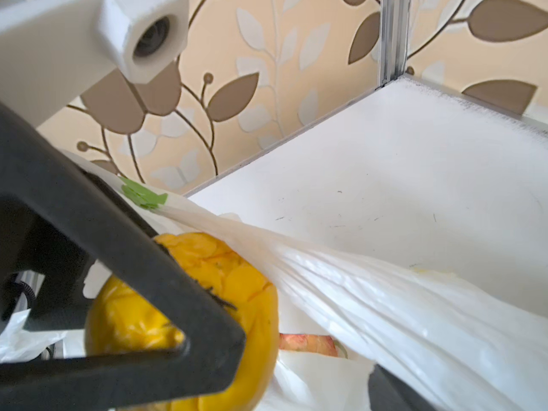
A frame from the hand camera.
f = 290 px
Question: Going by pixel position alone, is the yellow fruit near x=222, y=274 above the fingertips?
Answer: yes

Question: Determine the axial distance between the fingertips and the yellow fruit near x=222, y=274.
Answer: about 8 millimeters

